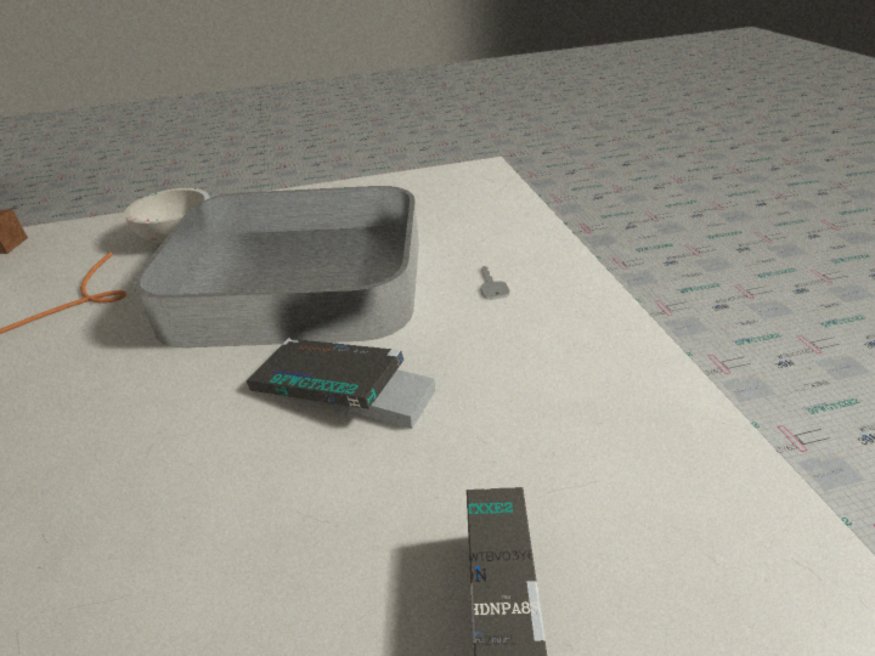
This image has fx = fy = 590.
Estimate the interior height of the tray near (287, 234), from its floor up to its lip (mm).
45 millimetres
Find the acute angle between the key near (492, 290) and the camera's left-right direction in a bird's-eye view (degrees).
80°
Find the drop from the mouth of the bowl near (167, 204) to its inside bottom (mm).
34 millimetres
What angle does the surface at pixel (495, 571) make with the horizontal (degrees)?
0°
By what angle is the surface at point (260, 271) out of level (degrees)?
0°
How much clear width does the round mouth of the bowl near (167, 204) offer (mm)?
77 millimetres
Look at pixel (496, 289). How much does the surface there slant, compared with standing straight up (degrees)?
89°
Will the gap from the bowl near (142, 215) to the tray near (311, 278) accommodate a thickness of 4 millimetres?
yes
